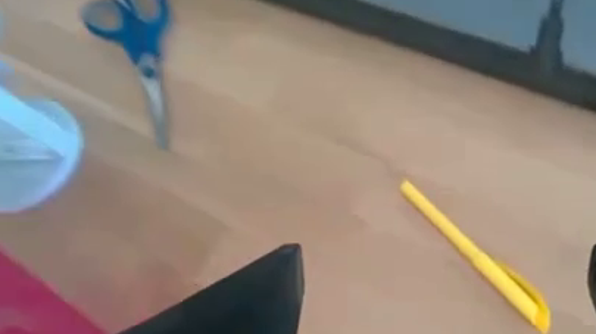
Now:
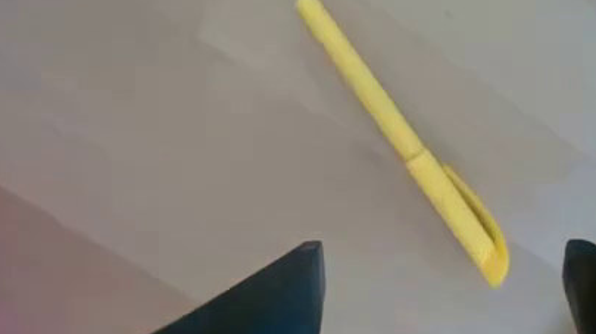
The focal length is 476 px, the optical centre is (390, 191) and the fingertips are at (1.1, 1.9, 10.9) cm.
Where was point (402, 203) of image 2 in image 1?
[472, 289]
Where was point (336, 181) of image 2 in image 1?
[430, 281]
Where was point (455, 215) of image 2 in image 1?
[508, 290]
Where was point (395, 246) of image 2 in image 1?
[472, 318]
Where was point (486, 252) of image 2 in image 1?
[533, 310]
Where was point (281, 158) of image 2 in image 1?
[398, 271]
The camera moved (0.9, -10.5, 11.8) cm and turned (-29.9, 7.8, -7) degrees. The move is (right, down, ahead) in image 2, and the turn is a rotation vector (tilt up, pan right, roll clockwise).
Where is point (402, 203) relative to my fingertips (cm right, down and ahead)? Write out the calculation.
Same point in image 1: (472, 289)
Lens distortion: small
Corrected for the turn = (472, 289) rotated by (29.9, -7.8, 7) degrees = (409, 40)
Shift in y = 40 - 203 = -163 px
Pixels from centre = 40 - 191 = -151 px
Depth = (focal length × move down - pixels from centre × move ahead) / shift = (476 × (-10.5) - (-151) × 11.8) / (-163) = (-4998 - (-1781.8)) / (-163) = -3216.2 / (-163) = 19.7 cm
Right of the camera = (x - centre x) × depth / focal length = (402 - 390) × 19.7 / 476 = 0.5 cm
Down from the camera = (y - centre y) × depth / focal length = (203 - 191) × 19.7 / 476 = 0.5 cm
Offset = (right, down, depth) - fingertips = (0.5, 0.5, 19.7) - (1.1, 1.9, 10.9) = (-0.6, -1.4, 8.8) cm
Would closing now pinch that exact spot? no
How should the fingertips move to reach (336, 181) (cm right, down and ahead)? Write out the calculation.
Same point in image 1: (430, 281)
Lens distortion: small
Corrected for the turn = (430, 281) rotated by (29.9, -7.8, 7) degrees = (368, 26)
Shift in y = 26 - 181 = -155 px
Pixels from centre = 26 - 191 = -165 px
Depth = (focal length × move down - pixels from centre × move ahead) / shift = (476 × (-10.5) - (-165) × 11.8) / (-155) = (-4998 - (-1947)) / (-155) = -3051 / (-155) = 19.7 cm
Right of the camera = (x - centre x) × depth / focal length = (336 - 390) × 19.7 / 476 = -2.2 cm
Down from the camera = (y - centre y) × depth / focal length = (181 - 191) × 19.7 / 476 = -0.4 cm
Offset = (right, down, depth) - fingertips = (-2.2, -0.4, 19.7) - (1.1, 1.9, 10.9) = (-3.3, -2.3, 8.8) cm
Would closing now pinch that exact spot? no
